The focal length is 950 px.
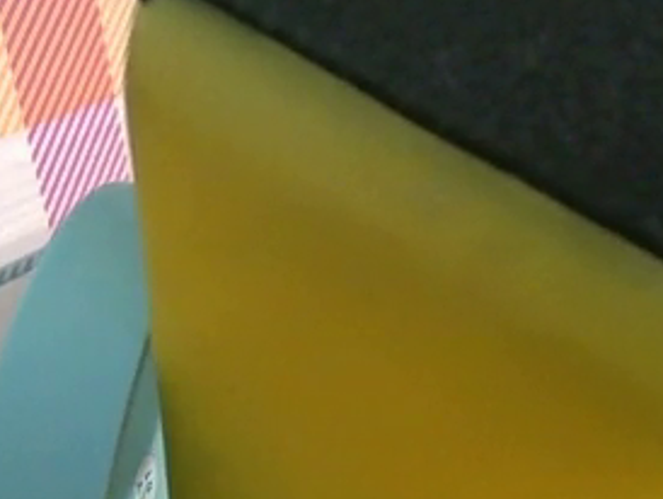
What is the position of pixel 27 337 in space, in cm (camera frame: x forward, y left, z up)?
(5.1, 1.6, -0.5)

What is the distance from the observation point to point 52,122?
0.711 meters

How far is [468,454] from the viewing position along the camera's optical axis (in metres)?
0.041

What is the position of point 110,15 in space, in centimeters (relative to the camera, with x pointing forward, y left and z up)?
(74.5, 16.3, 17.1)

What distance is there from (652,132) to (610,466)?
13mm

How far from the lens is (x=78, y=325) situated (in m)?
0.051

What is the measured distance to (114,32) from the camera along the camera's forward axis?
74.9 centimetres

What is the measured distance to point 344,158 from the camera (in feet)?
0.126

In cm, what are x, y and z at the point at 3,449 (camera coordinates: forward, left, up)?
(5.0, 1.7, -1.0)

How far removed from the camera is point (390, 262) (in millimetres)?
38

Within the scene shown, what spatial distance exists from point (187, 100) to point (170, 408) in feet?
0.061

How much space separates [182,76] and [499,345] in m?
0.017

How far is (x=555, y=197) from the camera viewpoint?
0.119 ft

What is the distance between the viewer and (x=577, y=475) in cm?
3.9

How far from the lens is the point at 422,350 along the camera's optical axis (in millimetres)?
40
